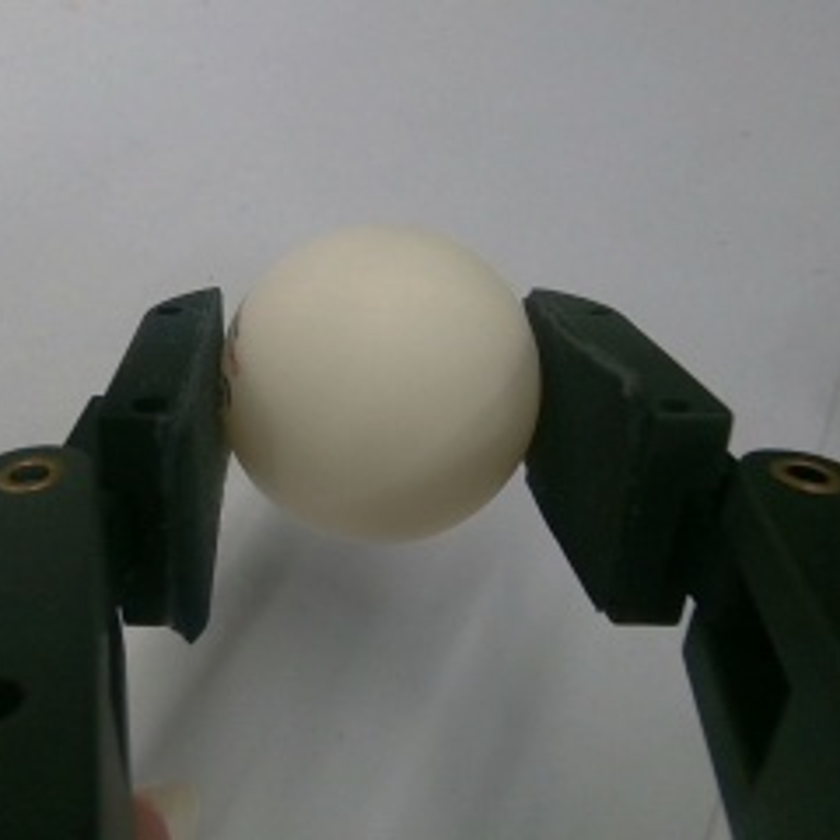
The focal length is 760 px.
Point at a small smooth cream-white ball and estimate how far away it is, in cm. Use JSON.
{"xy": [379, 362], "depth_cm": 9.8}
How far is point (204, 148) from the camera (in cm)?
18.3
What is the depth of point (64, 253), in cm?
16.1
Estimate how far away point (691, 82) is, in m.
0.226
